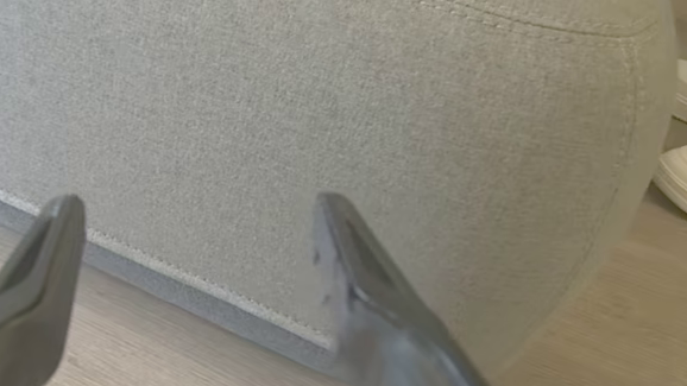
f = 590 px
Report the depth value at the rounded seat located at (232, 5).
About 0.260 m.
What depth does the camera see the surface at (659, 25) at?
About 0.302 m.
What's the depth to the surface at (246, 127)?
About 0.287 m.
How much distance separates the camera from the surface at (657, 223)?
About 0.768 m.
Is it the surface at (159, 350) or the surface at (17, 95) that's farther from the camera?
The surface at (159, 350).
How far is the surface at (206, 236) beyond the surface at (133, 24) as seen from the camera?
About 0.073 m.
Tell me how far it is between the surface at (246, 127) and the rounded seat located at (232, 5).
About 0.061 m.
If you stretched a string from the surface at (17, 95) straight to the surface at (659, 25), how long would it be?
About 0.339 m.
